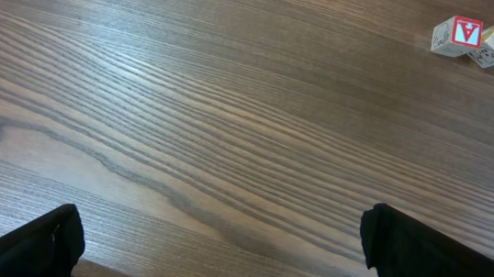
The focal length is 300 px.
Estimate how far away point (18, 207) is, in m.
0.312
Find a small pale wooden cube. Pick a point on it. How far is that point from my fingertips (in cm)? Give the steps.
Where the fingertips would meet: at (224, 221), depth ≈ 9.5 cm
Small pale wooden cube: at (457, 33), depth ≈ 30.1 cm
Ahead = object depth − fingertip depth = 30.1 − 9.5 = 20.6 cm
Right of the fingertips ≈ 23.6 cm
Down from the fingertips ≈ -11.8 cm
Straight-line distance = √(ahead² + right² + down²) = √(20.6² + 23.6² + (-11.8)²) = 33.5 cm
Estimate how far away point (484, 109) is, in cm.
32.3
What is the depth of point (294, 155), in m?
0.318
